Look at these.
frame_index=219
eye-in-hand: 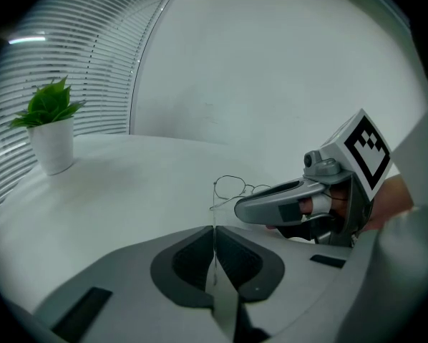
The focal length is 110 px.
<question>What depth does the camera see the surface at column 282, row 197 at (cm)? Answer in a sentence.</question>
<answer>The camera sees the surface at column 282, row 197 at a depth of 8.9 centimetres.</answer>
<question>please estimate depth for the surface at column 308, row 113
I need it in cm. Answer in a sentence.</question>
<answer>Measured from the camera, the surface at column 308, row 113 is 45.5 centimetres away.</answer>
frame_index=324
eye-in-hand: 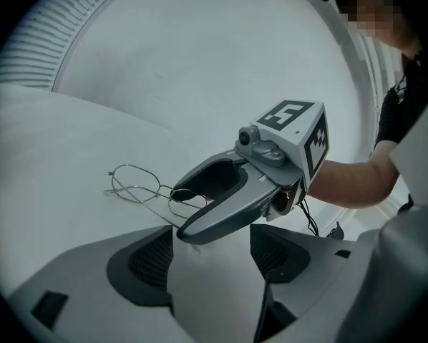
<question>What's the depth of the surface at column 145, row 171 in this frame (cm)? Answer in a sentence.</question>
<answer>From where the picture was taken, the surface at column 145, row 171 is about 18.0 centimetres away.</answer>
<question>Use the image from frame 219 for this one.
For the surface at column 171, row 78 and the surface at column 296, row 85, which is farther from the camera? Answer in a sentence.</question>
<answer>As for the surface at column 171, row 78 and the surface at column 296, row 85, the farther away is the surface at column 171, row 78.</answer>
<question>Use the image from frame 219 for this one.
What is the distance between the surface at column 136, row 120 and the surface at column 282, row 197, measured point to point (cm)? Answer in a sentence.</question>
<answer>From the surface at column 136, row 120 to the surface at column 282, row 197 it is 77.8 centimetres.</answer>
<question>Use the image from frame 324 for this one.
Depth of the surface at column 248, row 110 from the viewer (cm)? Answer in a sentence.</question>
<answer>From where the picture was taken, the surface at column 248, row 110 is about 57.0 centimetres away.</answer>
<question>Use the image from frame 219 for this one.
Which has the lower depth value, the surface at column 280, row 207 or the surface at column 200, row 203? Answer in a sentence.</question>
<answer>Of the surface at column 280, row 207 and the surface at column 200, row 203, nearest the camera position is the surface at column 280, row 207.</answer>
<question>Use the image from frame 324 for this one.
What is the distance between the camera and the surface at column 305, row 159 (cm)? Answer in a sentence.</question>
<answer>By my estimate, the surface at column 305, row 159 is 9.3 centimetres from the camera.</answer>
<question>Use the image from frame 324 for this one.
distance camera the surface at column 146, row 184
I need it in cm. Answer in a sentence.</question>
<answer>The camera sees the surface at column 146, row 184 at a depth of 15.9 centimetres.</answer>
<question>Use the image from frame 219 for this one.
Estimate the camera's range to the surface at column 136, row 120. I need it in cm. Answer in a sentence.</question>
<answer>The scene depth at the surface at column 136, row 120 is 54.3 centimetres.</answer>
